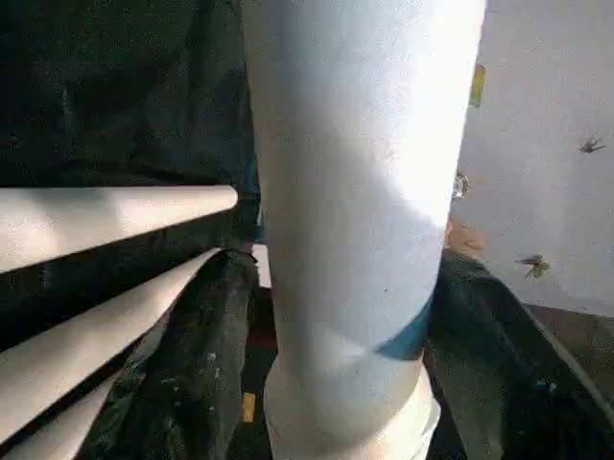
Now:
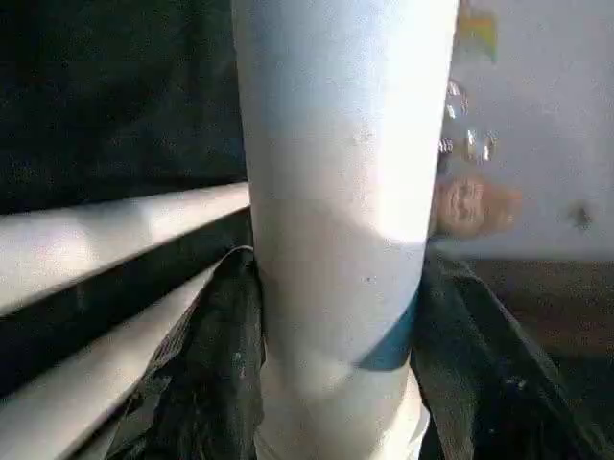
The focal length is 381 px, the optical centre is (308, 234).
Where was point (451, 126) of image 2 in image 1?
hidden
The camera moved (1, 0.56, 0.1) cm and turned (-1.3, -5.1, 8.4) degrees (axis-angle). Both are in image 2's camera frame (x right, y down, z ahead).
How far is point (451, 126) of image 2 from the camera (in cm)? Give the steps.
In image 1: hidden, so can't triangulate
Depth ≈ 78.5 cm
